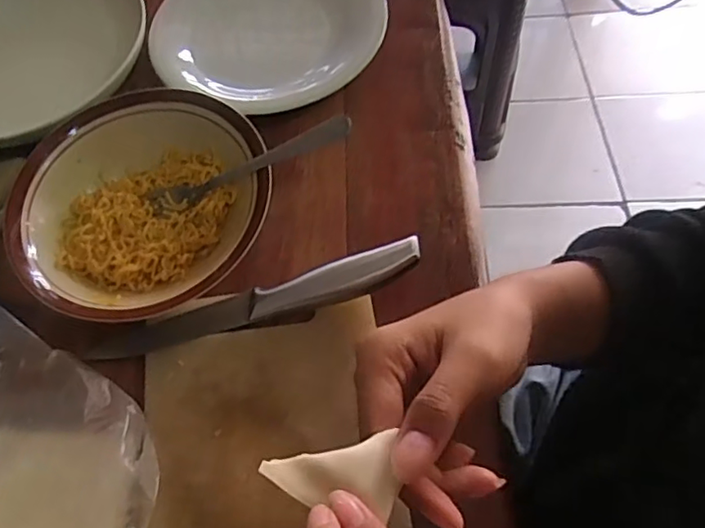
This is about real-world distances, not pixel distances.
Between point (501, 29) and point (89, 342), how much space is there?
1.02 meters

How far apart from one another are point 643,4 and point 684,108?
630mm

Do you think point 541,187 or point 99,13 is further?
point 541,187

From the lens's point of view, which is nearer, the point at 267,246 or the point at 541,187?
the point at 267,246

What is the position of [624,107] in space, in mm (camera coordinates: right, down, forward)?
(633, -375, 1483)

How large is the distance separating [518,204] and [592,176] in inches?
7.11

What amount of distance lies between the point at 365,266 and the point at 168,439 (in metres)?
0.16

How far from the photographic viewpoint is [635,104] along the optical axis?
4.886ft

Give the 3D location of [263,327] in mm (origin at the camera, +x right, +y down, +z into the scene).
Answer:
(-57, 40, 361)

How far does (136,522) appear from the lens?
0.940 ft

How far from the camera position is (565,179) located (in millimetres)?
1378

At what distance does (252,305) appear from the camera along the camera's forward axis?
36.1 cm

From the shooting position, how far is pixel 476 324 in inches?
9.85

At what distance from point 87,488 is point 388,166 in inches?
11.43

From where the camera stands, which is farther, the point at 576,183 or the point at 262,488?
the point at 576,183

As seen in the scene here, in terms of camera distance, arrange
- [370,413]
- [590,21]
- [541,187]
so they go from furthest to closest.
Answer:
[590,21] > [541,187] > [370,413]

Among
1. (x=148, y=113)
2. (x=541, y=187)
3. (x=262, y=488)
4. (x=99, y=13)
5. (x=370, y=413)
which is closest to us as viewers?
(x=370, y=413)

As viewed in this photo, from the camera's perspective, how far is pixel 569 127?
145.4 cm

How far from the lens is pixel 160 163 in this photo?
1.351ft

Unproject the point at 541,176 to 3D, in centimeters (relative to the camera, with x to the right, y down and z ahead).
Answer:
(41.6, -20.1, 138.1)

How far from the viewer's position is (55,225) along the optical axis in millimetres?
380

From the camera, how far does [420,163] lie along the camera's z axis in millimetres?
432

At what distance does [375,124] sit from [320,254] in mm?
113
